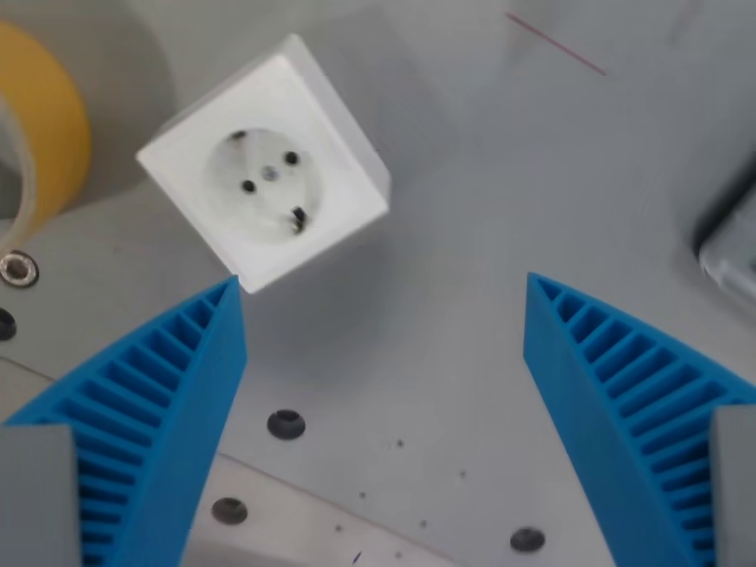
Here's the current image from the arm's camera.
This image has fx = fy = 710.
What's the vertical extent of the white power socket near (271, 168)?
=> 5.0 cm
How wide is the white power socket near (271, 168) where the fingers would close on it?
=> 7.1 cm
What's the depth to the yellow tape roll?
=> 24.4 cm
